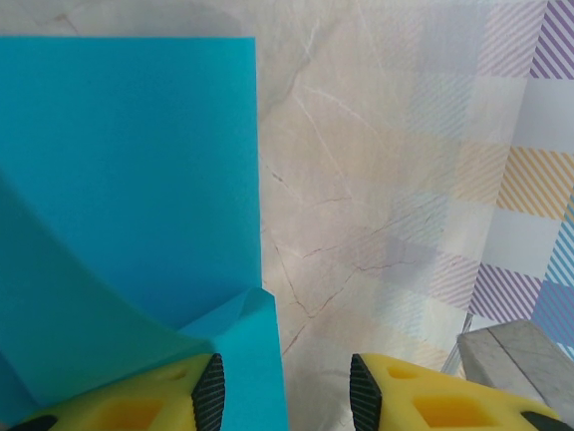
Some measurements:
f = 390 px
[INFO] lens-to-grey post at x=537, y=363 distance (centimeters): 11
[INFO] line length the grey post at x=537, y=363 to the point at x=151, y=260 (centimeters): 11
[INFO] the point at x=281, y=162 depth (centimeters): 10
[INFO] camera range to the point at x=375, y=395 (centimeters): 7
